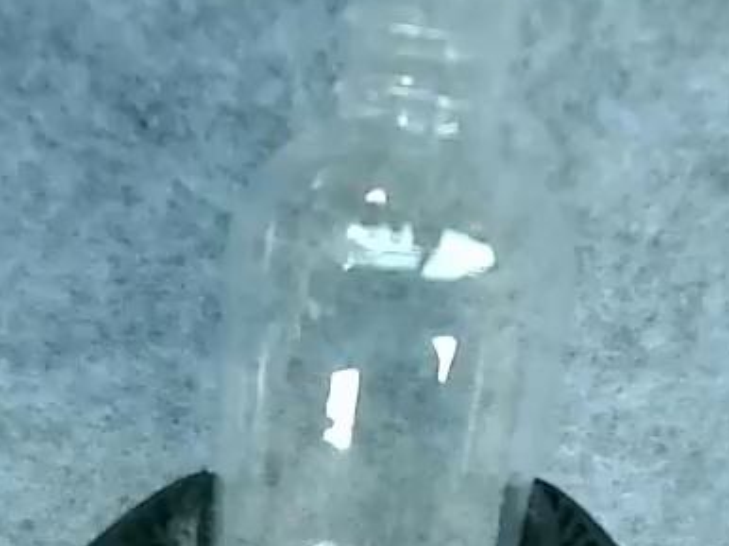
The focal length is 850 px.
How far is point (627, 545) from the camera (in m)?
0.140
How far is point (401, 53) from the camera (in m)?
0.112
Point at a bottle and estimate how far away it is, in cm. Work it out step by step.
Pixel: (399, 295)
Edges: (223, 382), (546, 398)
Apparent span = √((546 − 223)² + (398 − 382)²) = 323 px
True span ≈ 4.8 cm
Distance = focal length × true span / apparent span = 850 × 4.8 / 323 = 12.6 cm
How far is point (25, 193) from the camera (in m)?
0.118
